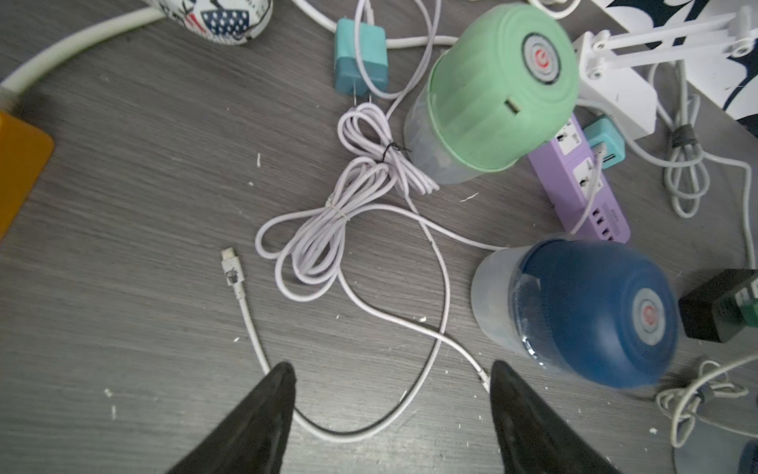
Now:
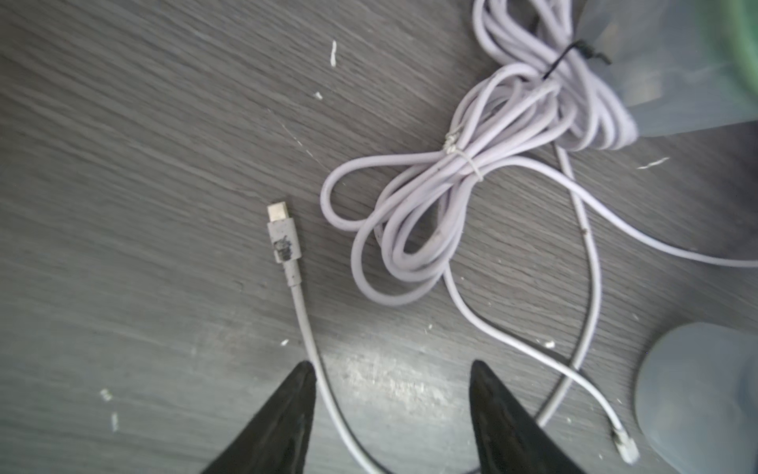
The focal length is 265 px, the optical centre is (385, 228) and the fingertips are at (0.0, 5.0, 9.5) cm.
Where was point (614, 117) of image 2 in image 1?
[418, 178]
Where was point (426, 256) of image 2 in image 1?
[323, 267]
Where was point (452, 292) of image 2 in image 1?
[346, 290]
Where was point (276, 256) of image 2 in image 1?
[228, 281]
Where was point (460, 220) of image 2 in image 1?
[339, 243]
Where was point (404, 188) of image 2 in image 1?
[303, 230]
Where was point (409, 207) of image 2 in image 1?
[307, 240]
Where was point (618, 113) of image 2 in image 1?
[420, 176]
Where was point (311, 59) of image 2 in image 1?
[245, 164]
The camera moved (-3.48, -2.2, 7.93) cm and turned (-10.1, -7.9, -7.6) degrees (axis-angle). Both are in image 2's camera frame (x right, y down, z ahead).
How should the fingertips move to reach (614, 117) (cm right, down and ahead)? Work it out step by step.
Same point in image 1: (418, 178)
Lens distortion: small
Corrected for the turn = (418, 178) rotated by (10.1, 7.9, 7.6) degrees = (469, 133)
Disparity in x = 469 − 614 = -145 px
Pixels from centre = 469 − 385 = 84 px
Depth = (focal length × move right − pixels from centre × move ahead) ÷ disparity = (265 × (-3.48) − 84 × 7.93) ÷ (-145) = (-922.2 − 666.12) ÷ (-145) = -1588.32 ÷ (-145) = 11.0 cm
Right of the camera ≈ 9.5 cm
Down from the camera ≈ -4.3 cm
From the fingertips = (right, down, depth) − fingertips = (9.5, -4.3, 11.0) − (0.0, 5.0, 9.5) = (9.5, -9.3, 1.5) cm
Between the fingers? no
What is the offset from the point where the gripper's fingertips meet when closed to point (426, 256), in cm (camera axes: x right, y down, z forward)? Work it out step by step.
Same point in image 1: (323, 267)
Lens distortion: small
Corrected for the turn = (323, 267) rotated by (10.1, 7.9, 7.6) degrees = (359, 214)
Disparity in x = 359 − 426 = -67 px
Pixels from centre = 359 − 385 = -26 px
Depth = (focal length × move right − pixels from centre × move ahead) ÷ disparity = (265 × (-3.48) − (-26) × 7.93) ÷ (-67) = (-922.2 − (-206.18)) ÷ (-67) = -716.02 ÷ (-67) = 10.7 cm
Right of the camera = (x − centre x) × depth ÷ focal length = (426 − 385) × 10.7 ÷ 265 = 1.7 cm
Down from the camera = (y − centre y) × depth ÷ focal length = (256 − 228) × 10.7 ÷ 265 = 1.1 cm
From the fingertips = (right, down, depth) − fingertips = (1.7, 1.1, 10.7) − (0.0, 5.0, 9.5) = (1.7, -3.9, 1.2) cm
Between the fingers? no
